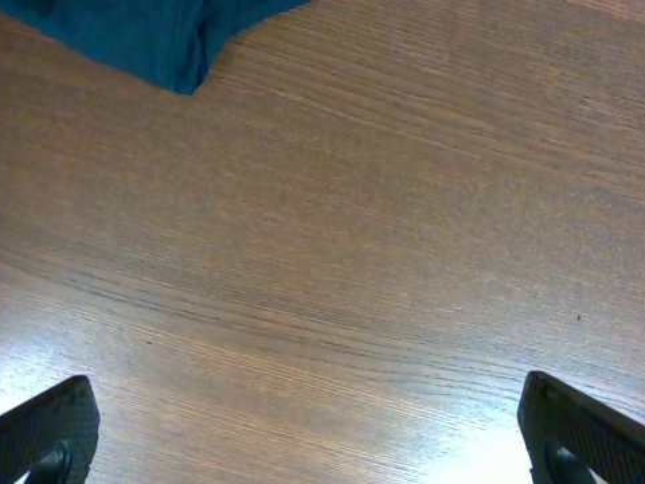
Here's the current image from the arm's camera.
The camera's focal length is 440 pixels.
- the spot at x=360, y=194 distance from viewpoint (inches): 11.7
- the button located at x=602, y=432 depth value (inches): not in the image
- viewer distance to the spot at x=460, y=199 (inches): 11.7
